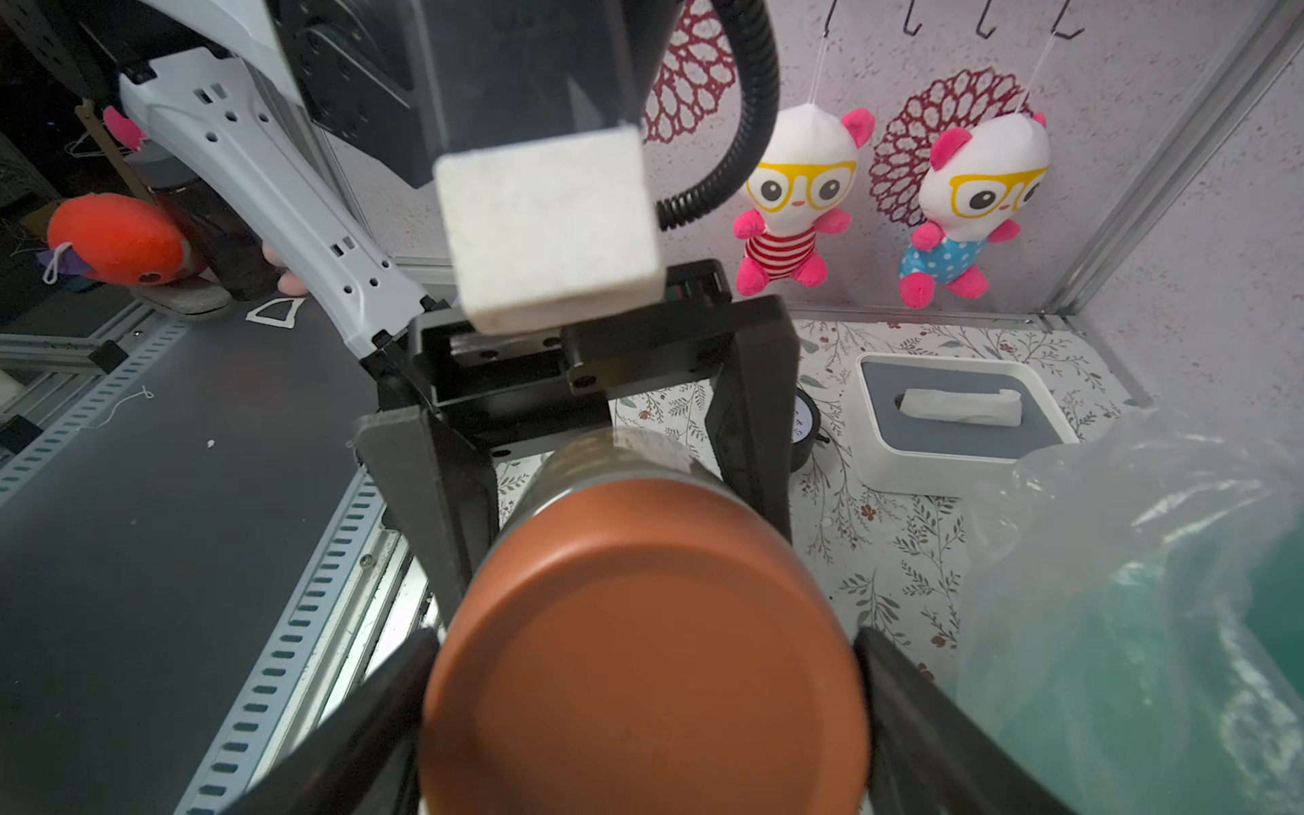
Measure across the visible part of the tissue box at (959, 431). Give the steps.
True size ≈ 14.0 cm
Edge pixels: (956, 495), (964, 358)
Size in the image = √((964 − 956)² + (495 − 358)²) = 137 px
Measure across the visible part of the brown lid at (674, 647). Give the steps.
True size ≈ 6.8 cm
Edge pixels: (443, 647), (849, 647)
Size in the image = 849 − 443 = 406 px
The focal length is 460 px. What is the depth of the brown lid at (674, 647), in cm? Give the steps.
Distance = focal length × true size / size in the image = 460 × 6.8 / 406 = 7.7 cm
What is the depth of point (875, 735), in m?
0.084
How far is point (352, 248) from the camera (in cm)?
33.7
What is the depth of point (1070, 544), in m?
0.153
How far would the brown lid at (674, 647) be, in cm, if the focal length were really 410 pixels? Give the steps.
Distance = focal length × true size / size in the image = 410 × 6.8 / 406 = 6.9 cm
